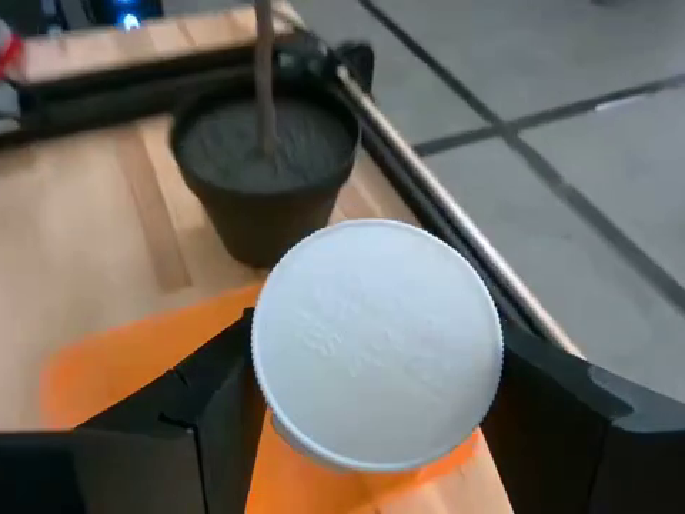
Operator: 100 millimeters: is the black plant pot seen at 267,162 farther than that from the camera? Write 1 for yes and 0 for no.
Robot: 1
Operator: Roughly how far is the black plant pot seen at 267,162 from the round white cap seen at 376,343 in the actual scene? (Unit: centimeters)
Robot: The round white cap seen at 376,343 lies at a distance from the black plant pot seen at 267,162 of about 21.3 centimeters.
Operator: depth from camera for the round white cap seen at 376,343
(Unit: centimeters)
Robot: The round white cap seen at 376,343 appears at a camera distance of 8.4 centimeters.
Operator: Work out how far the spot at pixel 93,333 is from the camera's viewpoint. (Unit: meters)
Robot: The spot at pixel 93,333 is at a depth of 0.299 meters.
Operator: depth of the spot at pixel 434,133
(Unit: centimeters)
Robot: The depth of the spot at pixel 434,133 is 173.4 centimeters.
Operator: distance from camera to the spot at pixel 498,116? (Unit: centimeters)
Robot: From where the picture was taken, the spot at pixel 498,116 is about 183.0 centimeters away.
